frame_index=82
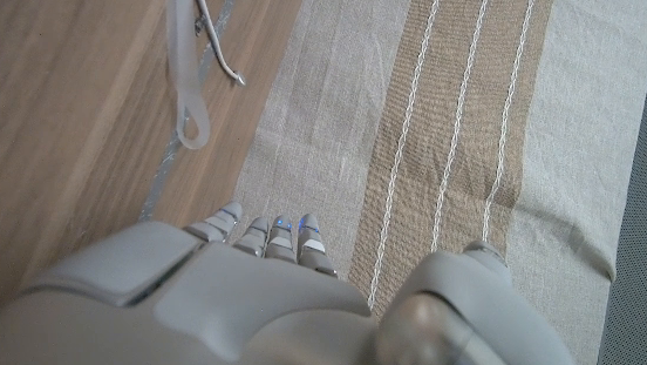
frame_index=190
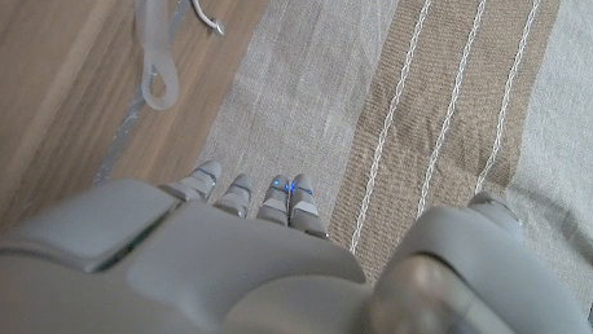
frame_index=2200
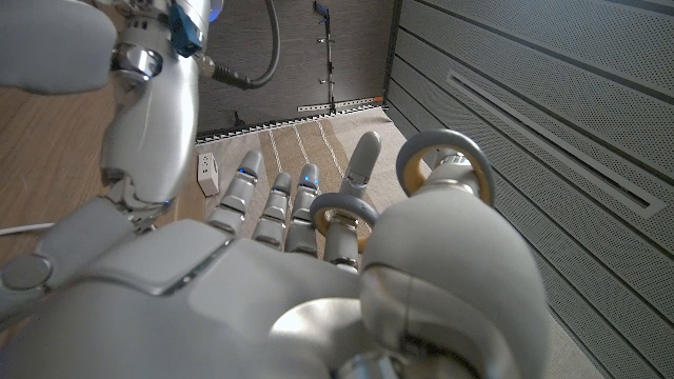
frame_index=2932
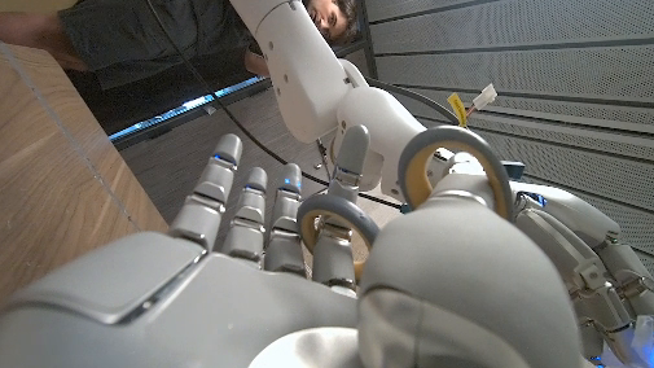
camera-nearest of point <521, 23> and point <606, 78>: Point <606, 78>.
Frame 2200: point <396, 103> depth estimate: 93 inches.
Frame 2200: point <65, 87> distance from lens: 4 inches.
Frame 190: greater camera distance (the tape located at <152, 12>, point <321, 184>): Point <321, 184>.
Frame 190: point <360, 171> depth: 21 inches.
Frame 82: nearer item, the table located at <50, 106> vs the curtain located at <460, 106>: The table.
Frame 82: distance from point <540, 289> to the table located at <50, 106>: 30 inches.
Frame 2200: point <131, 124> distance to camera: 5 inches.
